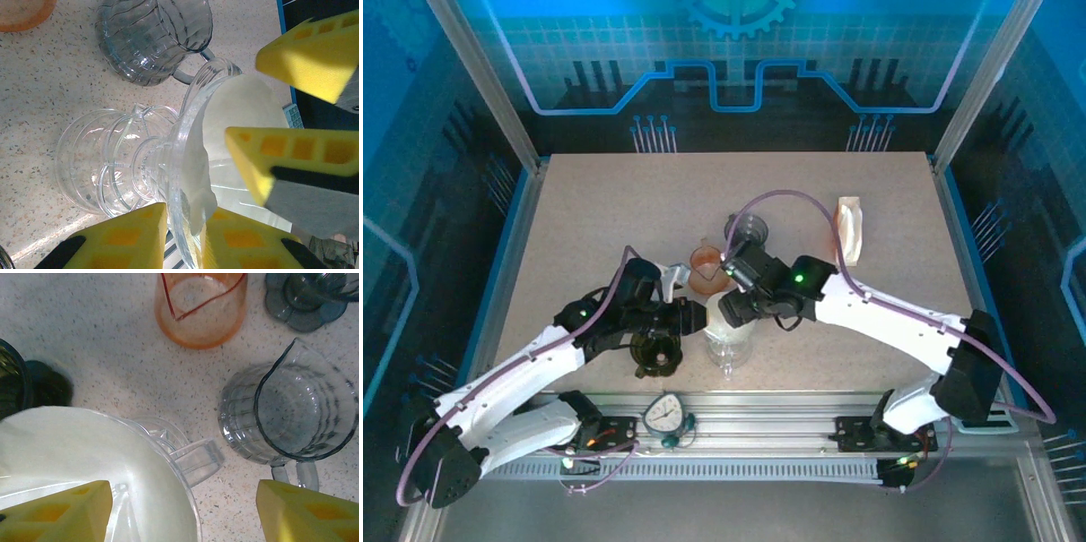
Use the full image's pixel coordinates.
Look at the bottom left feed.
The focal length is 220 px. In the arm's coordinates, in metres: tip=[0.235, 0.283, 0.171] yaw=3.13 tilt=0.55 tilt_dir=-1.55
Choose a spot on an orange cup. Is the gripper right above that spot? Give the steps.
Orange cup: pixel (199, 312)
Going straight down, the gripper lands at: (186, 452)
Offset right in the image ≈ 0.019 m
Offset up in the image ≈ 0.166 m
Image right, in the arm's axes = (cos(yaw), sin(yaw)) = (cos(3.13), sin(3.13)) = (-1.000, 0.012)
Image up, in the arm's axes = (-sin(yaw), cos(yaw)) = (-0.012, -1.000)
Move = offset right × image right + offset up × image up = 0.019 × (-1.000, 0.012) + 0.166 × (-0.012, -1.000) = (-0.021, -0.166) m
New position = tip + move = (0.235, 0.283) + (-0.021, -0.166) = (0.214, 0.117) m
Length of the move = √((-0.021)² + (-0.166)²) = 0.167 m
Lined up (within 0.02 m)? 0.167 ≥ 0.02, so no
